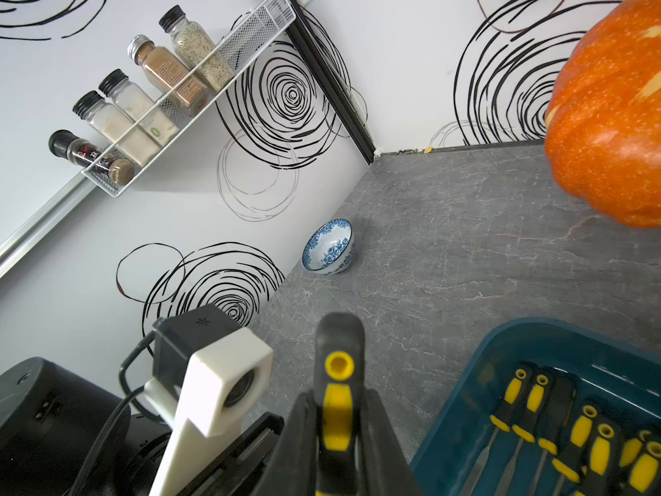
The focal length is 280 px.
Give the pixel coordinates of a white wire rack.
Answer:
(256,32)

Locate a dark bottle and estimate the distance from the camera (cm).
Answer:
(89, 156), 42.8 cm

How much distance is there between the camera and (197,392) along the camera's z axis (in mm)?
112

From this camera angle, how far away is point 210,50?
0.468 metres

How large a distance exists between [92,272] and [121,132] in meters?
0.257

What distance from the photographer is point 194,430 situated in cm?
12.4

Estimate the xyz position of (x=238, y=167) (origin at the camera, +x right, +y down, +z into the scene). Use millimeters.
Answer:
(-205, -168, 622)

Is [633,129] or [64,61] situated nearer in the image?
[633,129]

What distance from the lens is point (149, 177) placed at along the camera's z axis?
0.537m

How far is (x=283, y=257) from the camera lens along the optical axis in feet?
2.356

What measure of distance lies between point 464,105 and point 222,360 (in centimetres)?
58.6

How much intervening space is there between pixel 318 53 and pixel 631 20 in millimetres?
569

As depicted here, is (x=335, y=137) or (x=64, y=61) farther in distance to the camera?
(x=335, y=137)

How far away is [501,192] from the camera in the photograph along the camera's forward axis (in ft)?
1.396

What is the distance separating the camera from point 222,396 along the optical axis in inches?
4.27

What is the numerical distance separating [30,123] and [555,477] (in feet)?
2.529

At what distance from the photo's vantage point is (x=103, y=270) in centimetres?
52.8

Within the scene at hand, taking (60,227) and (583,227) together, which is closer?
(583,227)

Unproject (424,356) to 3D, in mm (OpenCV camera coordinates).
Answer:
(118, 128, 347)
